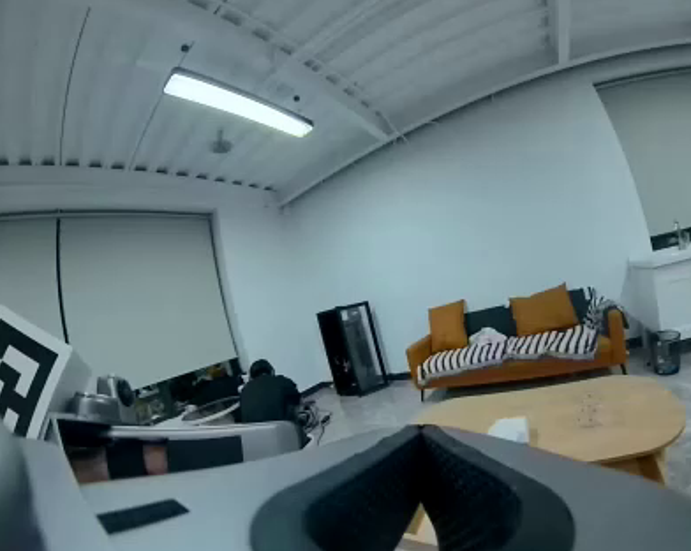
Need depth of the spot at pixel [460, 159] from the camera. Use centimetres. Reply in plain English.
In this image, the depth of the spot at pixel [460, 159] is roughly 238.0 cm.

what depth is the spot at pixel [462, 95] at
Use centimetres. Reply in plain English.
Measured from the camera, the spot at pixel [462, 95] is 216.4 cm away.

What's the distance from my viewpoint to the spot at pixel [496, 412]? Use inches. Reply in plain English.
The z-distance from the camera to the spot at pixel [496, 412] is 31.8 in.

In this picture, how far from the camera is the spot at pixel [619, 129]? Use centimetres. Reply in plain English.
From where the picture was taken, the spot at pixel [619, 129] is about 146.3 cm away.

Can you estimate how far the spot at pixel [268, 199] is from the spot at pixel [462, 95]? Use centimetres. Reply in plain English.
The distance from the spot at pixel [462, 95] to the spot at pixel [268, 199] is 278.8 cm.

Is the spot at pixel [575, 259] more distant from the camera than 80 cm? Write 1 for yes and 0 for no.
1

